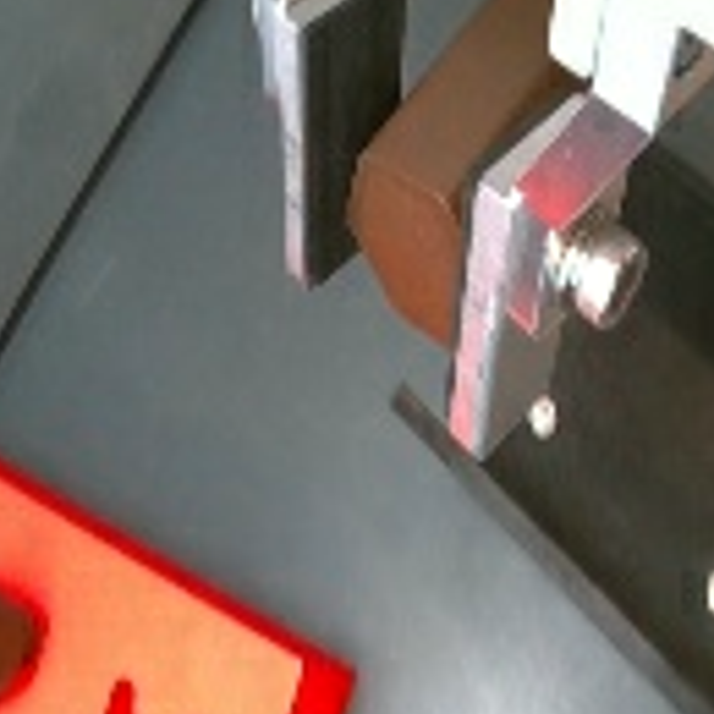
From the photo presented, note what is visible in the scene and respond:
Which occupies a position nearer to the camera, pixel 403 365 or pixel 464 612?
pixel 464 612

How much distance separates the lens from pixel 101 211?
41.9 cm

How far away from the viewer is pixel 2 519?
1.115 feet

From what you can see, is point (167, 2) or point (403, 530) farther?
point (167, 2)

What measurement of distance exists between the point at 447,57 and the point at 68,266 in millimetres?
309

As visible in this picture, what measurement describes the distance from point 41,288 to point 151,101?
0.283ft

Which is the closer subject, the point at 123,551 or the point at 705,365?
the point at 705,365

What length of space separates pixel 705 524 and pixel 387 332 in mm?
134

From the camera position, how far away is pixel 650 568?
0.288 metres

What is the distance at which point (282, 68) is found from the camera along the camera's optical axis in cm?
13.8

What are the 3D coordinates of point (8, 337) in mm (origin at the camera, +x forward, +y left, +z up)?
(424, 171, 7)

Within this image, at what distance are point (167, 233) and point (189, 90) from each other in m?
0.053

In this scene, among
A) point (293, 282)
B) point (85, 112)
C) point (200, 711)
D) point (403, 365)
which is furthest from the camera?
point (85, 112)

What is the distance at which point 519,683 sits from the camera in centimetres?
30.2

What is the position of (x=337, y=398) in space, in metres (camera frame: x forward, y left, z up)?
(0.353, 0.008, -0.013)

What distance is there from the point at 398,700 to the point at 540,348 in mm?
207

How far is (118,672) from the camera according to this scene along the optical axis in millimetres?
305

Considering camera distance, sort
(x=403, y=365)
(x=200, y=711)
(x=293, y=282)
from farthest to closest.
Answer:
(x=293, y=282), (x=403, y=365), (x=200, y=711)

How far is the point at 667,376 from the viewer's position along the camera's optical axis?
11.84 inches

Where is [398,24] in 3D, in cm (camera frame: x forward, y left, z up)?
(14.7, -0.7, 4.1)

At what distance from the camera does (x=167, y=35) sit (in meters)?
0.416

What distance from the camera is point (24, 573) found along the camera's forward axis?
33.0cm
